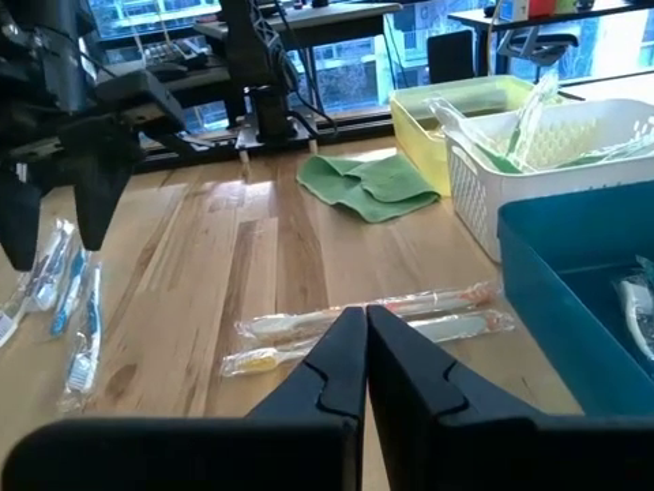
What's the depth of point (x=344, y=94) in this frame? Estimated at 12.0 feet.
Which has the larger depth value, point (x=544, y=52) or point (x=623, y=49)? Point (x=623, y=49), it's more distant.
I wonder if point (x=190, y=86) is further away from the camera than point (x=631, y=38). no
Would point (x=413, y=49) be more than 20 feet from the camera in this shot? no
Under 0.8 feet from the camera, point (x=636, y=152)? no
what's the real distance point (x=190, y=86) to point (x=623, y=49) That's roughly 12.7 feet.
